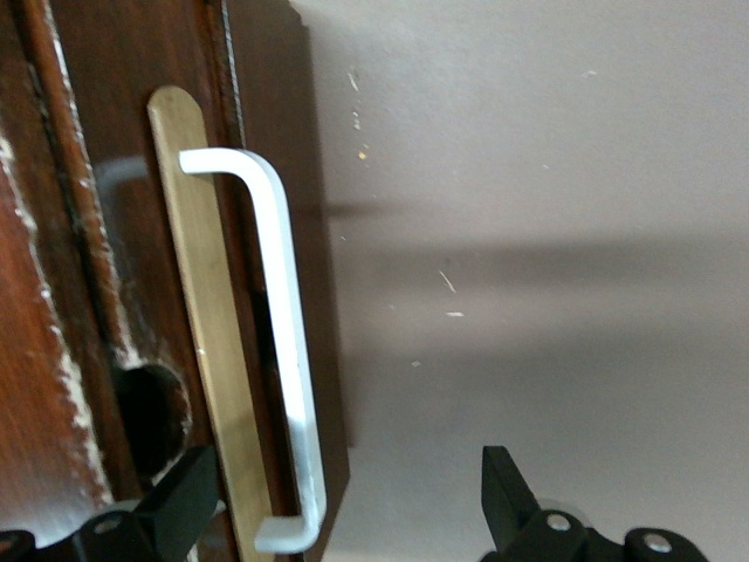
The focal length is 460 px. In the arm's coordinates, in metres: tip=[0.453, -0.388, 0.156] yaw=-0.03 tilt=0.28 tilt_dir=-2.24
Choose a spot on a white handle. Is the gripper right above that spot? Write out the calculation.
White handle: at (282, 535)
Spot straight below the gripper: (402, 303)
Error right in the image ≈ -0.029 m
Error up in the image ≈ -0.042 m
Image right, in the arm's axes = (cos(yaw), sin(yaw)) = (cos(-0.03), sin(-0.03)) = (1.000, -0.030)
Image up, in the arm's axes = (-sin(yaw), cos(yaw)) = (0.030, 1.000)
Move = error right × image right + error up × image up = -0.029 × (1.000, -0.030) + (-0.042) × (0.030, 1.000) = (-0.030, -0.041) m
Goal = tip + move = (0.453, -0.388) + (-0.030, -0.041) = (0.423, -0.429) m
Length of the move = √((-0.030)² + (-0.041)²) = 0.051 m
Lined up (within 0.02 m)? 0.051 ≥ 0.02, so no
